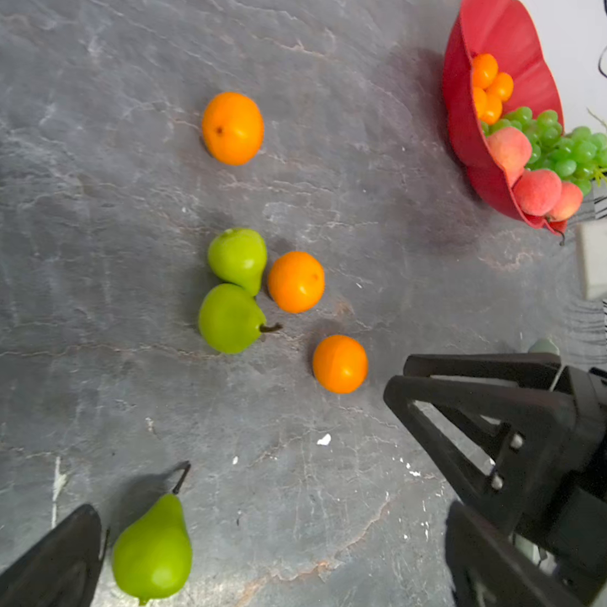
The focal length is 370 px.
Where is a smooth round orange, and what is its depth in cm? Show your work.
Location: (232, 123)
Edge pixels: (202, 128), (264, 128)
Apparent span = 264 - 202 = 62 px
Actual span ≈ 3.2 cm
Depth = focal length · actual span / apparent span = 370 · 3.2 / 62 = 19.1 cm
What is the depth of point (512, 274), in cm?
43.2
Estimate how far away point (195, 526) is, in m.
0.179
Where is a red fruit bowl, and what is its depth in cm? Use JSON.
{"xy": [493, 29], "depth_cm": 40.7}
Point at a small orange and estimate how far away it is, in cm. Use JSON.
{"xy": [485, 65], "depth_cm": 39.0}
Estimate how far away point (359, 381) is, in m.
0.223
